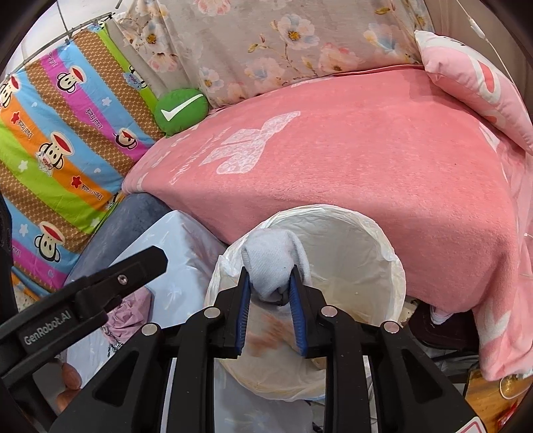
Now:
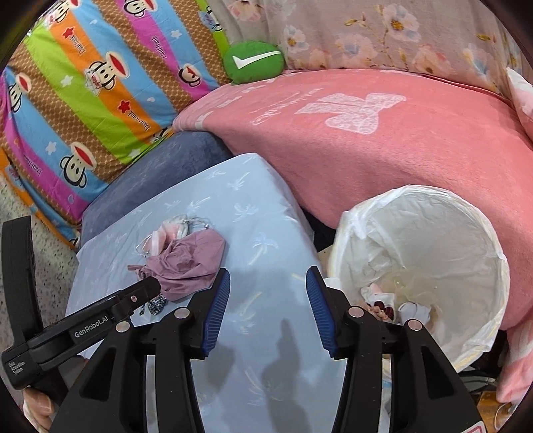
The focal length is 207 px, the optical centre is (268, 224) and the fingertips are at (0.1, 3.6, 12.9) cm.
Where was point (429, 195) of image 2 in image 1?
[302, 214]
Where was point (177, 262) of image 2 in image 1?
[122, 315]
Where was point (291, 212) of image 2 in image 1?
[195, 260]
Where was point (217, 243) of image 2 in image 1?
[144, 296]
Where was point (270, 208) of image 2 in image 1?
[179, 261]
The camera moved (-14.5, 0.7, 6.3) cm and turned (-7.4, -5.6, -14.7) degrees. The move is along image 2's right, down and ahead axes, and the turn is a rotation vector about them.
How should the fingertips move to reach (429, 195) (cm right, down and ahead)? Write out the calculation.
Match in image 1: (302, 214)
Lens distortion: too large to triangulate
Depth: about 22.6 cm
Right of the camera: about 23.0 cm
Down from the camera: about -4.1 cm
Offset = (right, down, depth) - fingertips = (23.0, -4.1, 22.6) - (0.1, 3.6, 12.9) = (22.9, -7.7, 9.7) cm
Between the fingers? no
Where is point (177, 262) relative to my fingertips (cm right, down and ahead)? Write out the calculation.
Match in image 1: (122, 315)
Lens distortion: too large to triangulate
Depth: about 26.8 cm
Right of the camera: about -12.8 cm
Down from the camera: about 5.4 cm
Offset = (right, down, depth) - fingertips = (-12.8, 5.4, 26.8) - (0.1, 3.6, 12.9) = (-12.9, 1.8, 13.9) cm
Between the fingers? no
